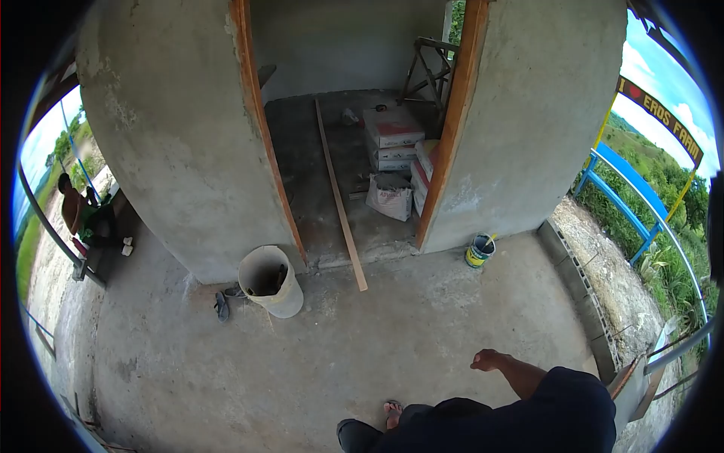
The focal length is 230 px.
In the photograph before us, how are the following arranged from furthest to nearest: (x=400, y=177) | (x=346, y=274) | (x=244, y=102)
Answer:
(x=400, y=177) > (x=346, y=274) > (x=244, y=102)

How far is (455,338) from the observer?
4.154ft

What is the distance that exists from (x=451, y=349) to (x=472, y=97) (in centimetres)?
135.7

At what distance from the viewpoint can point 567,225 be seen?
2.00 meters

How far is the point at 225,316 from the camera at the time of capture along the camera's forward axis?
50.14 inches

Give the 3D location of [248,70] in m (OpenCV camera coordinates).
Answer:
(-0.379, -0.495, 0.536)

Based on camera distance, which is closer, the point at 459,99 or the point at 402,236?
the point at 459,99

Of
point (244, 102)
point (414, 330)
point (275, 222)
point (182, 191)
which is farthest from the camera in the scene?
point (414, 330)

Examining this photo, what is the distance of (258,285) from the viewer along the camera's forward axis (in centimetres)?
116.3

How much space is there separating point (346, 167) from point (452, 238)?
1223 mm

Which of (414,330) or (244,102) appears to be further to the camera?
(414,330)

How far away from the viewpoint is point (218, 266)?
1285 mm

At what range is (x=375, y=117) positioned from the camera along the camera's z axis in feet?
5.75

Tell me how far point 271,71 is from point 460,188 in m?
3.85

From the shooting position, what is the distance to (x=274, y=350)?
1198 millimetres

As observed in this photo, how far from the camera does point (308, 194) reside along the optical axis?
1942mm

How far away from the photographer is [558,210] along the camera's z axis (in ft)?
7.21

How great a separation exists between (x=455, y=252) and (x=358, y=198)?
0.90 metres

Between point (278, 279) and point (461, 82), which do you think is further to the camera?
point (278, 279)

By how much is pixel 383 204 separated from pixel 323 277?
678 mm

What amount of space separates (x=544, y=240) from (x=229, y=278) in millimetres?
2656

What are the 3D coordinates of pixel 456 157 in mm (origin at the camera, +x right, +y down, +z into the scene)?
(413, -329, 1007)

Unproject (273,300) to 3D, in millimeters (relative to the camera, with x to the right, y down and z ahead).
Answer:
(-485, 375, 1074)
